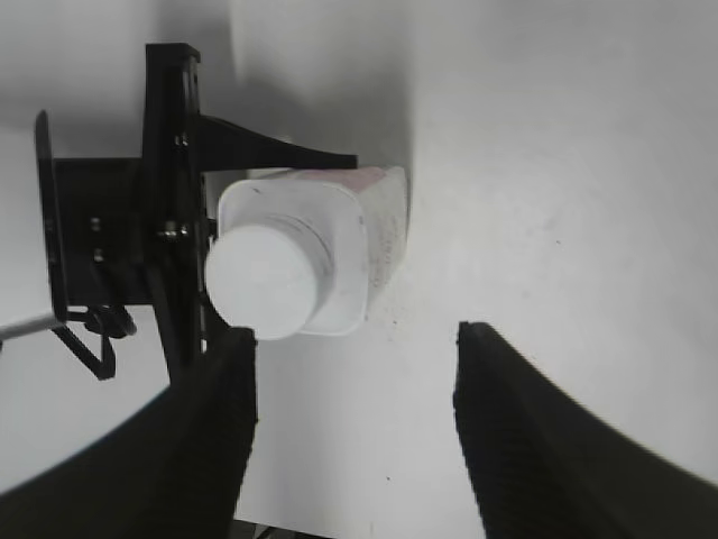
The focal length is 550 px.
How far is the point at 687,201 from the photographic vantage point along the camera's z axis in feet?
0.836

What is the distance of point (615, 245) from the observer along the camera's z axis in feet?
0.879

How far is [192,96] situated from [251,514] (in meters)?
0.283

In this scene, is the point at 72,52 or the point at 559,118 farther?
the point at 72,52

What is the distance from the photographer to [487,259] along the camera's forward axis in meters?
0.284

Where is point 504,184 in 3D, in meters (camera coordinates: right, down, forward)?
(0.070, -0.032, 0.270)

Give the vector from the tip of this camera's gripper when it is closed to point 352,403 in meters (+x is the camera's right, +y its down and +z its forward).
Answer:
(-0.004, 0.066, 0.205)

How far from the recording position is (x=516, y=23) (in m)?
0.249

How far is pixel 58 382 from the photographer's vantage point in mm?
375

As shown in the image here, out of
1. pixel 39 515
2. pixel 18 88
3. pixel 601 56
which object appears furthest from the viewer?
pixel 18 88

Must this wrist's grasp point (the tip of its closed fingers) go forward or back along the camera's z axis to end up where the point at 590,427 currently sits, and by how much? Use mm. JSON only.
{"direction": "back", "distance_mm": 42}

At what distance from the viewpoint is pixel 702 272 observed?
0.859ft

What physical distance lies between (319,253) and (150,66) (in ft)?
0.362

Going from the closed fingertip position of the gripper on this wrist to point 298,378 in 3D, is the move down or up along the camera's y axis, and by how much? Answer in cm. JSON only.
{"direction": "down", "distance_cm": 5.2}

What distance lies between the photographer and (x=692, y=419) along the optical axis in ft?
0.933

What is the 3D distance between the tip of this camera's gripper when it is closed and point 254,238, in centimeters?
6.4

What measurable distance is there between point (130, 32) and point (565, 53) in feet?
0.705

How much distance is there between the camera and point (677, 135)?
0.248 m

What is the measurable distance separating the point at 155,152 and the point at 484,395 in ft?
0.555

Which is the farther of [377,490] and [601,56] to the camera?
[377,490]

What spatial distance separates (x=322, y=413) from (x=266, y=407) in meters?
0.036

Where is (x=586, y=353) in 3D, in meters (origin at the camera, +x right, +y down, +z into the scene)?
(0.116, 0.054, 0.287)

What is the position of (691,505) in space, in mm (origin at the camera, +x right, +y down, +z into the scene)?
(36, 28, 60)

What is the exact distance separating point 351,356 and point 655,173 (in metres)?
0.182

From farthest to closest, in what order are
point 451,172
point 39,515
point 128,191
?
point 451,172 > point 128,191 > point 39,515

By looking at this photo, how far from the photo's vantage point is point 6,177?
0.152m

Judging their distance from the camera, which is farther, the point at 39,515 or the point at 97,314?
the point at 97,314
